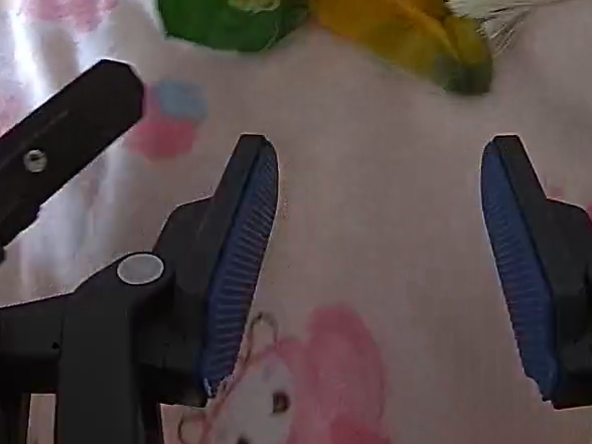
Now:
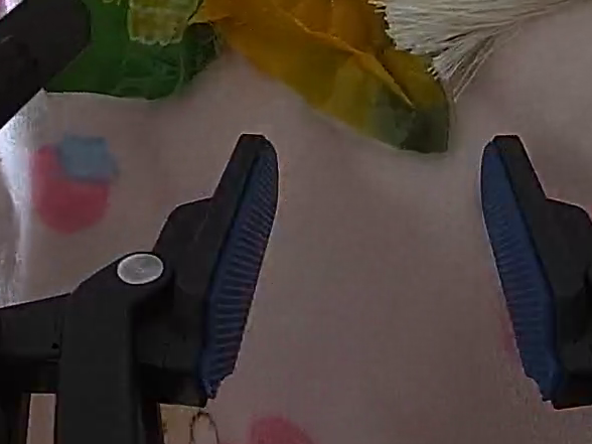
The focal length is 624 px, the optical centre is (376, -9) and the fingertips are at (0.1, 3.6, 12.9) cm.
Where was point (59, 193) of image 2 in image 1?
[153, 127]
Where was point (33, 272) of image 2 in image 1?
[120, 195]
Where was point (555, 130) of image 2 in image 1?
[569, 86]
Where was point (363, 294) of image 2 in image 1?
[414, 205]
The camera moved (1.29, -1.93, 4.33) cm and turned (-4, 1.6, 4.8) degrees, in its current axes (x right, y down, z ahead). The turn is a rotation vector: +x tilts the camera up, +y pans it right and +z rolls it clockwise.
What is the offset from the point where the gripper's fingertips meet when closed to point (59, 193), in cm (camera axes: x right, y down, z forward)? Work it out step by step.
Same point in image 1: (153, 127)
Lens distortion: too large to triangulate
Estimated depth ~ 15.7 cm
Right of the camera ~ -9.2 cm
Down from the camera ~ 5.9 cm
From the fingertips = (right, down, depth) - fingertips = (-9.2, 5.9, 15.7) - (0.1, 3.6, 12.9) = (-9.3, 2.3, 2.8) cm
Would closing now pinch that exact spot? no
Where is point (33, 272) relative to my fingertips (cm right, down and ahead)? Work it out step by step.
Same point in image 1: (120, 195)
Lens distortion: too large to triangulate
Estimated depth ~ 15.0 cm
Right of the camera ~ -10.1 cm
Down from the camera ~ 8.3 cm
From the fingertips = (right, down, depth) - fingertips = (-10.1, 8.3, 15.0) - (0.1, 3.6, 12.9) = (-10.2, 4.7, 2.1) cm
Would closing now pinch that exact spot? no
